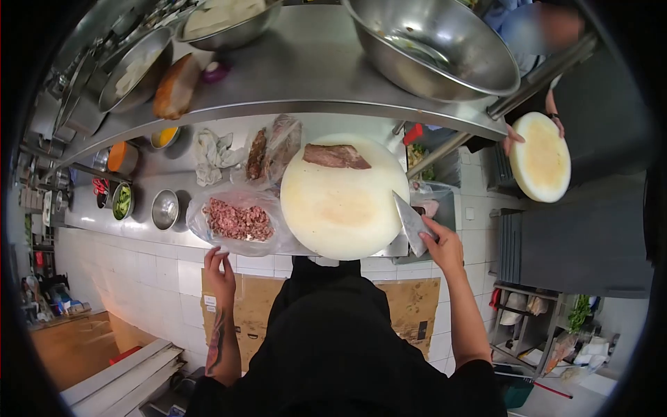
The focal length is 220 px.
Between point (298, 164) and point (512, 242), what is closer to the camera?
point (298, 164)

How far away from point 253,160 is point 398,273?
1274 millimetres

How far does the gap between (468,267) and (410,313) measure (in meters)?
0.659

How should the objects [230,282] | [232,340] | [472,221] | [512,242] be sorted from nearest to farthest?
1. [232,340]
2. [230,282]
3. [512,242]
4. [472,221]

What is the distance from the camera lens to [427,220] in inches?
20.48

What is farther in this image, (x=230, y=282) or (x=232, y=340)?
(x=230, y=282)

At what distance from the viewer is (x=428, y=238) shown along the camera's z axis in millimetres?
524

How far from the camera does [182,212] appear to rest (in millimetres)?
640

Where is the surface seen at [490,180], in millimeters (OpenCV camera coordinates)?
(1320, -283, 1447)

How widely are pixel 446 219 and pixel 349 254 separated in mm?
674

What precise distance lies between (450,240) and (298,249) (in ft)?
1.433

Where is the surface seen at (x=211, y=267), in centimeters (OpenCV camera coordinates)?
(-33.5, 14.6, 50.0)

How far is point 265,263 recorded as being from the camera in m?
1.433

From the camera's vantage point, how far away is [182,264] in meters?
1.320

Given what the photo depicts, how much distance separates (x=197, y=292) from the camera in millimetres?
1331

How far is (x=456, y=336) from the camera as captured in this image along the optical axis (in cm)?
37.9

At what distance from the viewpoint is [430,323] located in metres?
1.389

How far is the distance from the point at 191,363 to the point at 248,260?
1.118 metres

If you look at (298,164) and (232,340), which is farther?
(298,164)

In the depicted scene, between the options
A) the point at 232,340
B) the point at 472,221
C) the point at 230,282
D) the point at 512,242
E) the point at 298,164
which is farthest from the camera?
the point at 472,221

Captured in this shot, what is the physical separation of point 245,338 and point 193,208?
4.121 ft

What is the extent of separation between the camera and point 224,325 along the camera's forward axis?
0.445m

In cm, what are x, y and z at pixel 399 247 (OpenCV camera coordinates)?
(25.6, 13.5, 82.0)
